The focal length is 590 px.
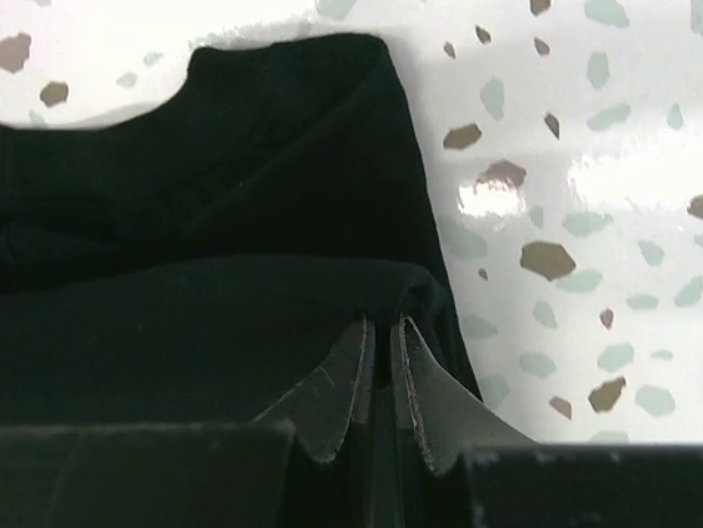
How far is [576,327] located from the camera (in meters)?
0.232

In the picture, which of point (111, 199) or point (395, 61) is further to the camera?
point (111, 199)

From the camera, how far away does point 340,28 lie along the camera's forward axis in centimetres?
19.9

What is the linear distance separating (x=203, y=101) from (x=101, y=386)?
0.413 feet

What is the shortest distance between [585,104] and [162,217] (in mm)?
165

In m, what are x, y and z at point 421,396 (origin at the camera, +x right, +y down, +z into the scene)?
(0.011, 0.021, 0.092)

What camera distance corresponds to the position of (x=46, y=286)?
266mm

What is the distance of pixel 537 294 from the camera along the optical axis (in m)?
0.229

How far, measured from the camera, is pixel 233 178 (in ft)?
0.729

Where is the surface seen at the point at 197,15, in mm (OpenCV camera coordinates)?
(-54, -88, 207)

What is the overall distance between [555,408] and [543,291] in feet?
0.197

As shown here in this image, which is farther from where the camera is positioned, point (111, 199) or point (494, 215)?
point (111, 199)

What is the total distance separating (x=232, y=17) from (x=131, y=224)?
0.304 feet

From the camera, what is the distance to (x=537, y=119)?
198mm

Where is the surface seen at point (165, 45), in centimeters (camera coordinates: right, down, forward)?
(-6.7, -8.0, 21.5)

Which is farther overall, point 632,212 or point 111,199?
point 111,199

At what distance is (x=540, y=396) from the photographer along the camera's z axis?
251mm

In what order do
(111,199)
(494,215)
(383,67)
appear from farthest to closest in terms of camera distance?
(111,199)
(494,215)
(383,67)

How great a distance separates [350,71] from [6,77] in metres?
0.139

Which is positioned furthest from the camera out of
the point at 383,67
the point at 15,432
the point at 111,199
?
the point at 111,199

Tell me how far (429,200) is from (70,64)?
0.146m

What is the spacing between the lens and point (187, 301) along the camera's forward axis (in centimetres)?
22.2

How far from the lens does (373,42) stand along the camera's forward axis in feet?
0.641
